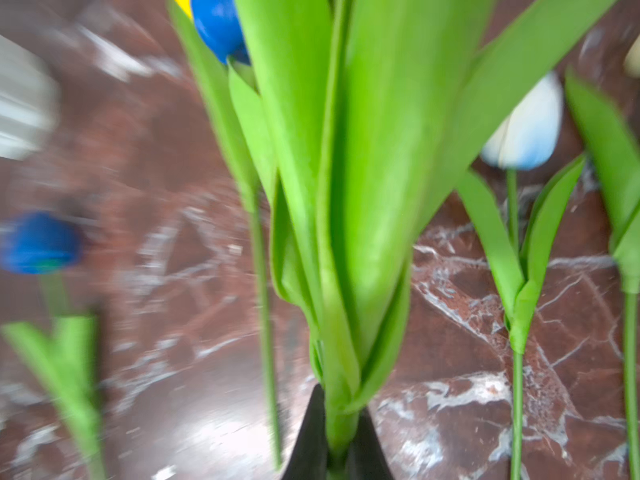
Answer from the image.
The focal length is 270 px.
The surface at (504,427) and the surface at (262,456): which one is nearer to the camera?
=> The surface at (504,427).
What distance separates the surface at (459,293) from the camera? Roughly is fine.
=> 17 centimeters.
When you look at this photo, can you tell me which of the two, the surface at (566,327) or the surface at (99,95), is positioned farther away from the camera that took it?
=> The surface at (99,95).
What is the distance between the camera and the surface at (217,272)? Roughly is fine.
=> 20 centimeters.
